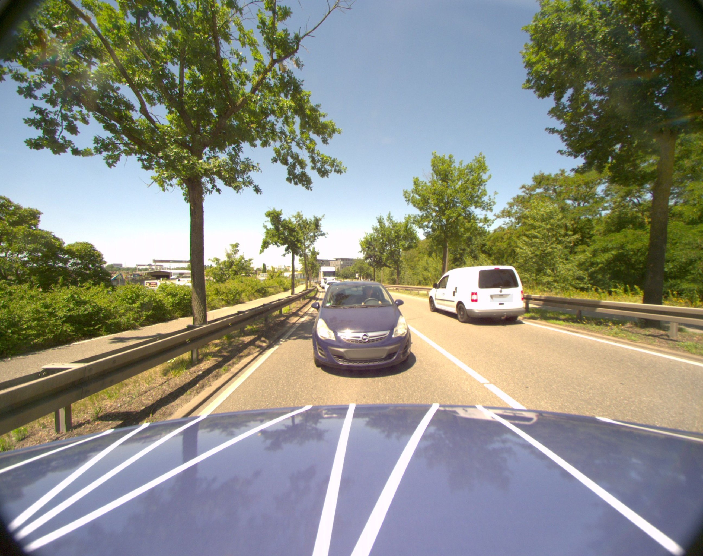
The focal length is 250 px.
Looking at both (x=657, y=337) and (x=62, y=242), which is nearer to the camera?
(x=657, y=337)

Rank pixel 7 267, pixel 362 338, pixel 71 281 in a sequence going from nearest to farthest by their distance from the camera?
pixel 362 338 < pixel 7 267 < pixel 71 281

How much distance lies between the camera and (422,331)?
296 inches

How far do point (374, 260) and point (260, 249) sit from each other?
88.0ft

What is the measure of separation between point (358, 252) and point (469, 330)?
35344 millimetres

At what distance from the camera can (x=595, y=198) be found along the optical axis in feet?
68.1

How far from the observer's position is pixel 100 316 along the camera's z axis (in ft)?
21.3

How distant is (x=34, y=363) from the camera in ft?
15.4

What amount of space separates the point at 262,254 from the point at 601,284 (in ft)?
79.8

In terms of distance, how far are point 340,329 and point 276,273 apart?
1690 inches

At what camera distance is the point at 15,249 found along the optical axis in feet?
28.8

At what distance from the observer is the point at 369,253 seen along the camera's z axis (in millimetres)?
40009

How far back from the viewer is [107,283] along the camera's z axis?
1253cm

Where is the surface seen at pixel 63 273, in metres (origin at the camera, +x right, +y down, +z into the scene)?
(-13.85, -0.35, 11.83)

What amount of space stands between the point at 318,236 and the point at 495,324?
25.6m

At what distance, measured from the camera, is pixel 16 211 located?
1047 centimetres

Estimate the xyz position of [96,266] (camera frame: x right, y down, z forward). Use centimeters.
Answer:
(-1266, -69, 1222)

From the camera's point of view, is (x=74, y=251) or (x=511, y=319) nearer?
(x=511, y=319)

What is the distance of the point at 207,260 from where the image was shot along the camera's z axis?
21.6m

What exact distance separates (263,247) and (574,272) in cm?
2071

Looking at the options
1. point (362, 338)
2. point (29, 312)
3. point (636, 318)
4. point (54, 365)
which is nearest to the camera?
point (362, 338)

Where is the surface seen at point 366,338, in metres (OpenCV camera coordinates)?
(0.19, 0.86, 3.65)
